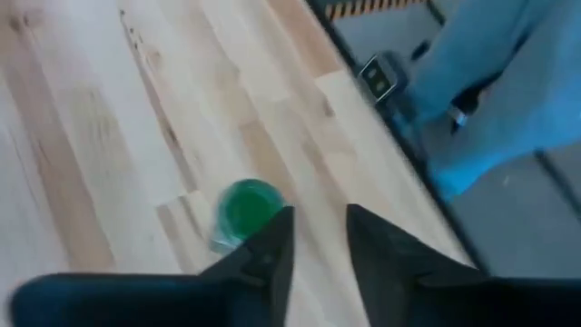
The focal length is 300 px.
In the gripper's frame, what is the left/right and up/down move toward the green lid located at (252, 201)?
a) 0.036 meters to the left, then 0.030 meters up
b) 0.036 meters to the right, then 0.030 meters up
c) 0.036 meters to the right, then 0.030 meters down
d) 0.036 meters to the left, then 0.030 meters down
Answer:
d
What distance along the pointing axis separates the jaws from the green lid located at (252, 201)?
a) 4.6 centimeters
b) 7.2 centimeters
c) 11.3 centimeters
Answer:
b
